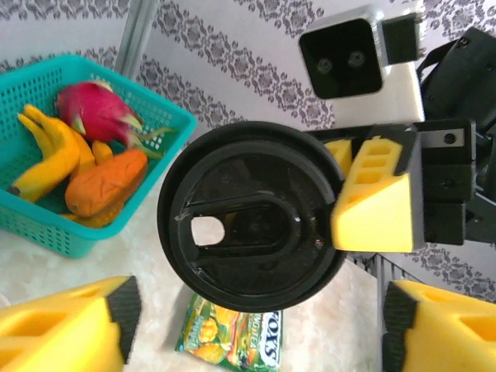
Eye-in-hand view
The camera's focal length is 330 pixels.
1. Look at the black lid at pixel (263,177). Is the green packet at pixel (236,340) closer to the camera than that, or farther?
farther
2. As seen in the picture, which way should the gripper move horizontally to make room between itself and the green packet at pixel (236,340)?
right
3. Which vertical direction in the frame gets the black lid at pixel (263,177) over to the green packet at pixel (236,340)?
down
